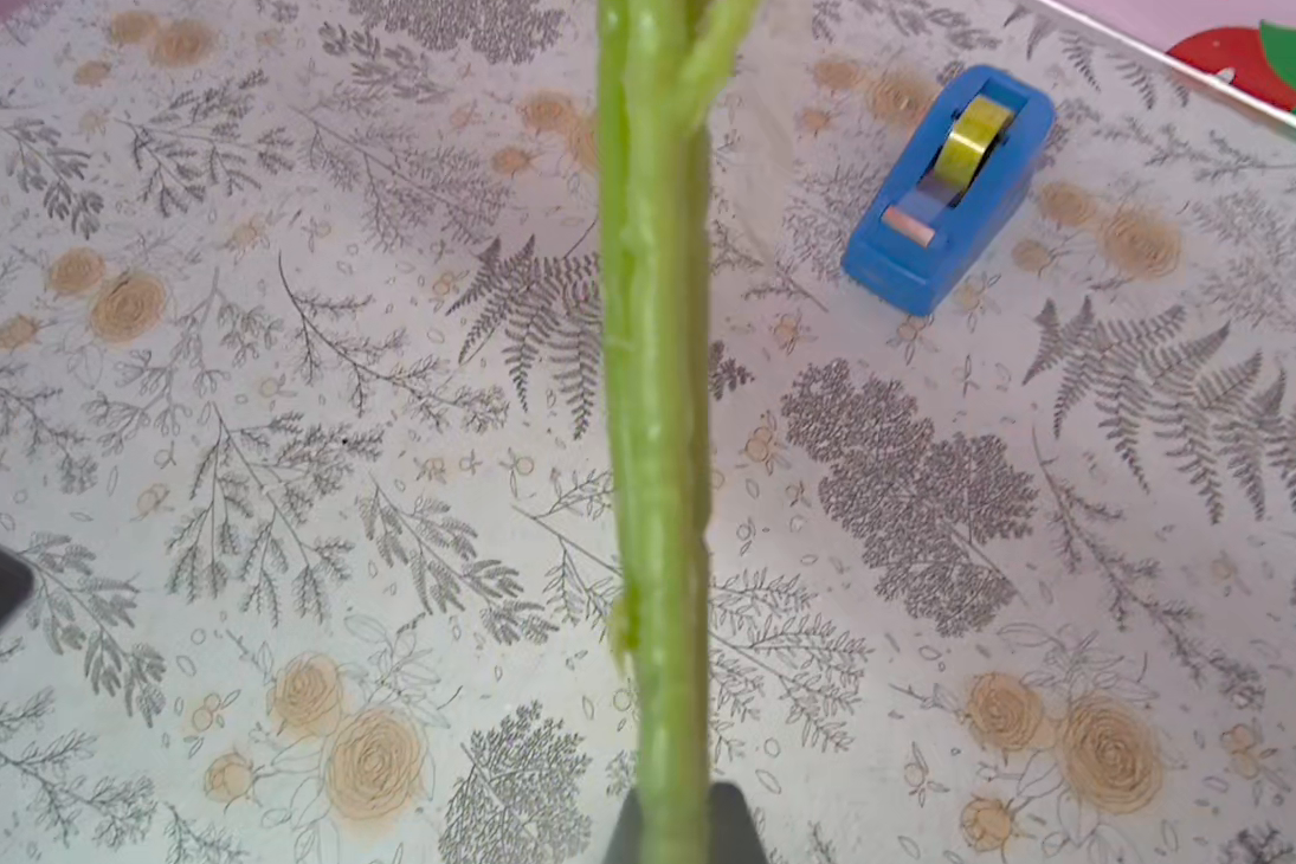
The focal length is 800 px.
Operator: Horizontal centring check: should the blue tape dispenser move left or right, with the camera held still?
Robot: Left
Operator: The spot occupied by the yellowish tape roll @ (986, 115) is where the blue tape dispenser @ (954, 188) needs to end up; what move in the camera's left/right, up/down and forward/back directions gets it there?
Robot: Right: 0.4 in, up: 1.2 in and back: 0.5 in
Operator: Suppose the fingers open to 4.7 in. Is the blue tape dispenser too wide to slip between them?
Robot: No
